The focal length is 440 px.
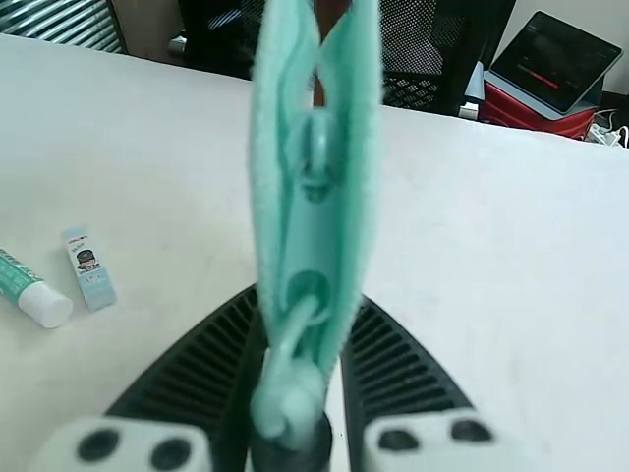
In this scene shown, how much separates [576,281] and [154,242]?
0.31m

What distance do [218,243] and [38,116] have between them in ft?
0.74

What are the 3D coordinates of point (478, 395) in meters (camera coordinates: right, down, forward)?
(0.089, 0.092, 0.258)

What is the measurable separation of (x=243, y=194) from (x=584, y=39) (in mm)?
1252

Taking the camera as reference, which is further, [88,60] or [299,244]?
[88,60]

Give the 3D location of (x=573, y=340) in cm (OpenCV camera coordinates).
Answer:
(16.3, 6.8, 29.2)

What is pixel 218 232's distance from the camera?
32.2cm

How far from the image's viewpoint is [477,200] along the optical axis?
382mm

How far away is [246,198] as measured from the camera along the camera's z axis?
35.0cm

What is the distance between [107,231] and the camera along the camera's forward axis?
12.27 inches

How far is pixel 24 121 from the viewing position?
38.7 centimetres

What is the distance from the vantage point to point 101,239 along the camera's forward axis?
30.6cm

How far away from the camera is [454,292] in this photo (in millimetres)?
308

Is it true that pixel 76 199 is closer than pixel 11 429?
No

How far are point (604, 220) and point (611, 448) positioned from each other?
0.21 metres

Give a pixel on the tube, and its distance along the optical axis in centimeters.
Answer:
[29, 293], 24.8 centimeters

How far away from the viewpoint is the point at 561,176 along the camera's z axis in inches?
16.54

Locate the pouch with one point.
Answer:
[316,118]

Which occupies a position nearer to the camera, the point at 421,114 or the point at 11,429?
the point at 11,429
